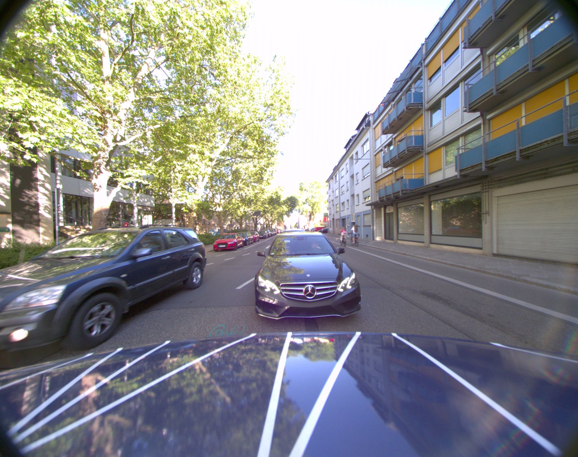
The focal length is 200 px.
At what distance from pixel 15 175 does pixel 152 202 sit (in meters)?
19.5

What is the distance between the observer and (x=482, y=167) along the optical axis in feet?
25.5

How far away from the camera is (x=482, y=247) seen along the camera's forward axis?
30.7ft

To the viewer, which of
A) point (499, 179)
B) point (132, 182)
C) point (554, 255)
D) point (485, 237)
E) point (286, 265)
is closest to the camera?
point (286, 265)

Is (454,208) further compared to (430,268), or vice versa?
(454,208)

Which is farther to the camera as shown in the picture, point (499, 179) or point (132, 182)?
point (132, 182)

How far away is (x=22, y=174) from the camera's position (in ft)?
41.5

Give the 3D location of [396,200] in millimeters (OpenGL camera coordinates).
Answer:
(8727, 2438, -16678)

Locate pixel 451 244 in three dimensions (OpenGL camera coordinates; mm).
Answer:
(8884, -779, -11198)

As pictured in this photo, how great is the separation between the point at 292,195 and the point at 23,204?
138 ft

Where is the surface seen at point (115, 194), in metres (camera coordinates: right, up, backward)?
(-9.37, 1.95, -10.87)

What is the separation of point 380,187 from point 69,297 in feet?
59.1

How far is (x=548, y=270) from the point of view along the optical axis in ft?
21.9

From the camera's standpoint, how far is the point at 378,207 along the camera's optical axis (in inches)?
795

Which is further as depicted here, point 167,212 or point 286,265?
point 167,212

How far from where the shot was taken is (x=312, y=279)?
3333mm

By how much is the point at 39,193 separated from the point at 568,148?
25291 mm

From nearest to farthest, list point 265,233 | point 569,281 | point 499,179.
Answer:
point 569,281 < point 499,179 < point 265,233

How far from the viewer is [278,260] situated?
17.7 feet

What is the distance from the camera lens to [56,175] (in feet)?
50.5

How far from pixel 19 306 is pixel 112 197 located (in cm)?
1060

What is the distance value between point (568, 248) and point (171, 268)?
1165cm

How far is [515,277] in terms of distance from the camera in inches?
242
